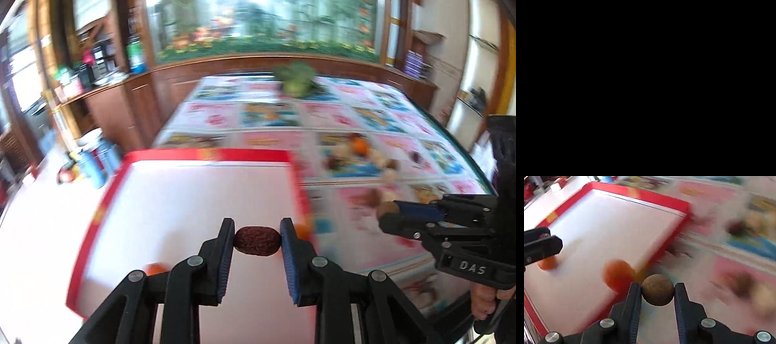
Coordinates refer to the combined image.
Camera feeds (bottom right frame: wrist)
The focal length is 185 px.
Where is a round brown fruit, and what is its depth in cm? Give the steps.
Location: (657, 289)
Endpoints: (657, 274), (657, 306)
Apparent span = 306 - 274 = 32 px
Physical span ≈ 2.1 cm
Depth = focal length × physical span / apparent span = 185 × 2.1 / 32 = 12.1 cm
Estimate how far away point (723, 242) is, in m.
0.22
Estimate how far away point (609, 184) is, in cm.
35.3
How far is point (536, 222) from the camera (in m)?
2.21
